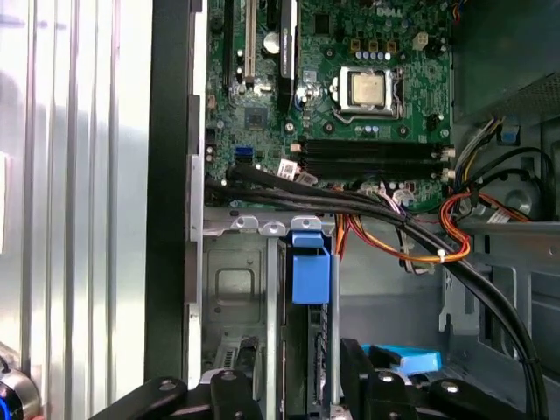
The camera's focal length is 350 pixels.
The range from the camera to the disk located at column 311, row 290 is 0.192m.
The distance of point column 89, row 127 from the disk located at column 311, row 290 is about 0.285m.
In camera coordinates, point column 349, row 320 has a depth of 0.352m.
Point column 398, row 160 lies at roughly 0.338m from the camera.
